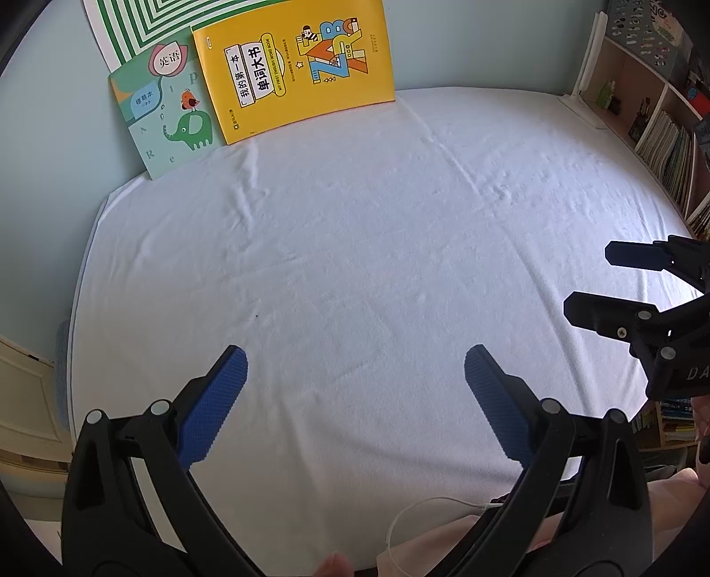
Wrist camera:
Measure point column 417, row 464 to point column 292, row 406, straight line.
(1) 0.120 m
(2) 0.229 m
Answer: (1) 0.120 m
What distance separates point column 433, row 106 from the camera?
(1) 0.802 m
(2) 0.420 m
Answer: (2) 0.420 m
For point column 153, row 215 and point column 292, row 406, how much farther from the camera is the first?
(1) 0.064 m
(2) 0.127 m
(3) 0.250 m
(4) 0.033 m
Answer: (2) 0.127 m
Which one's further back, point column 529, row 284 or point column 417, row 464?
(1) point column 529, row 284
(2) point column 417, row 464
Answer: (1) point column 529, row 284
What depth does the camera see point column 284, row 56 at?
(1) 0.608 m
(2) 1.136 m
(3) 0.326 m
Answer: (3) 0.326 m
Where along the depth axis is point column 439, row 231, counting from the camera?
(1) 0.289 m
(2) 0.142 m
Answer: (1) 0.289 m
need distance point column 439, row 231 to point column 284, row 56
(1) 0.379 m
(2) 0.254 m
Answer: (1) 0.379 m
